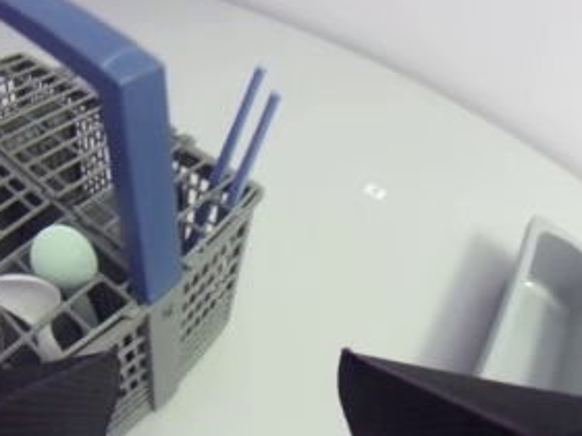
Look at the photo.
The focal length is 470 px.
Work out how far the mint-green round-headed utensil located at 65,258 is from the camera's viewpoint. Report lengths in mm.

It's 158 millimeters away.

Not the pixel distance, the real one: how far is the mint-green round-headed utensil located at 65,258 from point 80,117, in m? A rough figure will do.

I get 0.11 meters.

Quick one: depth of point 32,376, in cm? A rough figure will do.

Its depth is about 7 centimeters.

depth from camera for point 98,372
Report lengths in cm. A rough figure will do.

Its depth is about 10 centimeters.

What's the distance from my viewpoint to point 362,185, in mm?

Estimated at 433 millimeters.

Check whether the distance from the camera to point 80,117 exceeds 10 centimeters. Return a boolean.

true

